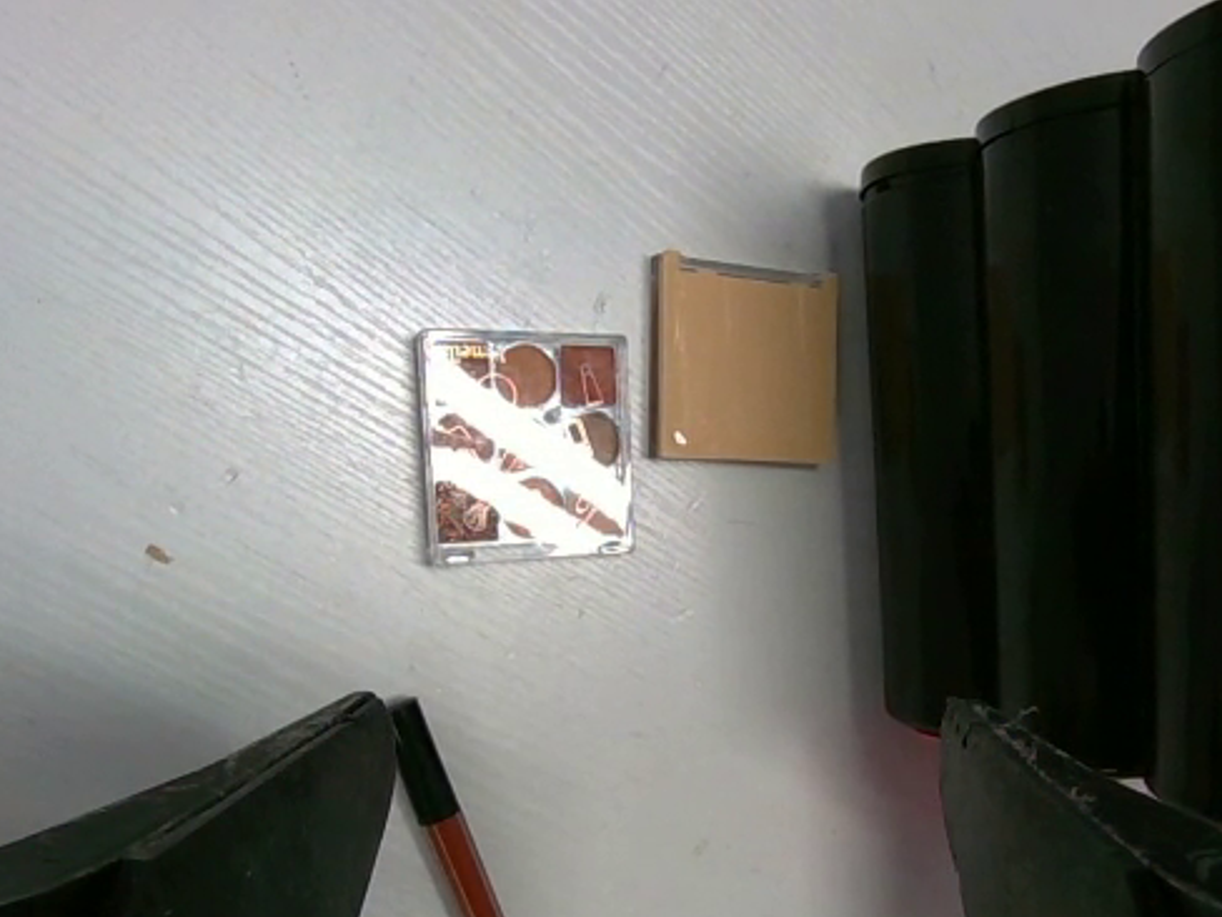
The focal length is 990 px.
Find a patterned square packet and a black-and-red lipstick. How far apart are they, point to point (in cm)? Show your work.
Patterned square packet: pixel (529, 447), depth ≈ 31.2 cm
Black-and-red lipstick: pixel (459, 848), depth ≈ 30.8 cm
Difference in the image plane ≈ 12.8 cm
Depth difference = 31.2 - 30.8 = 0.4 cm
Distance = √(difference in the image plane² + depth difference²) = √(12.8² + 0.4²) = 12.8 cm
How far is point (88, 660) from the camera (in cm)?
26.6
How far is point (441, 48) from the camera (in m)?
0.29
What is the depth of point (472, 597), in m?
0.31
